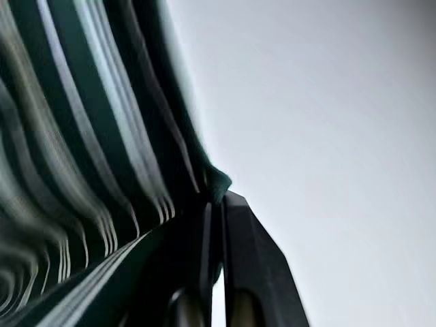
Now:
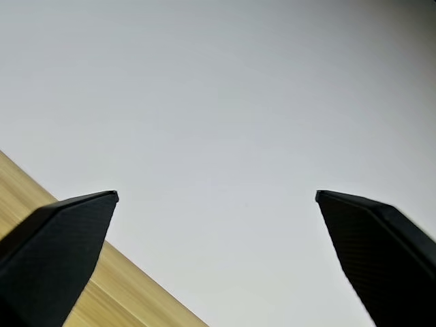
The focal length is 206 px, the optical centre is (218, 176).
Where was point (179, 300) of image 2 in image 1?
out of view
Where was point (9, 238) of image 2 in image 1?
on the gripper
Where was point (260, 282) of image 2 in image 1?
out of view
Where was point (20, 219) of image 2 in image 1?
out of view
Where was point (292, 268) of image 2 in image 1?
out of view
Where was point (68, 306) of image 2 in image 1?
on the gripper
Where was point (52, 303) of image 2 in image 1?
on the gripper
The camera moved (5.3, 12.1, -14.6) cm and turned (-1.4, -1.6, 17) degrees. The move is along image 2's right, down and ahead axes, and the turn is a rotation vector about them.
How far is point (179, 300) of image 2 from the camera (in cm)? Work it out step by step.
In image 1: out of view, so can't triangulate
Estimated depth ≈ 66.4 cm
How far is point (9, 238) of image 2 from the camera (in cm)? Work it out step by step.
In image 1: it moves with the camera, so can't triangulate
Estimated depth ≈ 5.3 cm
